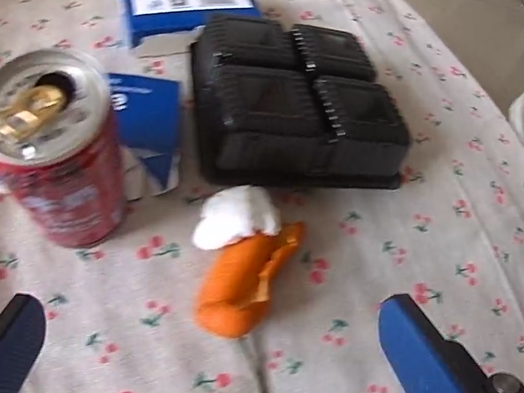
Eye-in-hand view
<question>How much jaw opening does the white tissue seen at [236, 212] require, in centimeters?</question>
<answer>About 2.4cm across.</answer>
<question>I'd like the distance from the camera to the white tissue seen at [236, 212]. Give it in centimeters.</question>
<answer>Around 17.8cm.</answer>
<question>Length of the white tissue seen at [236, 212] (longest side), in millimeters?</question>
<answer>About 36mm.</answer>
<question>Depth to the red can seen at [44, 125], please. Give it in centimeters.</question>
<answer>12.4cm, roughly.</answer>
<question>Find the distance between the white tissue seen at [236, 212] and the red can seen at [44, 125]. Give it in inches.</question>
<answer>I get 3.5in.</answer>
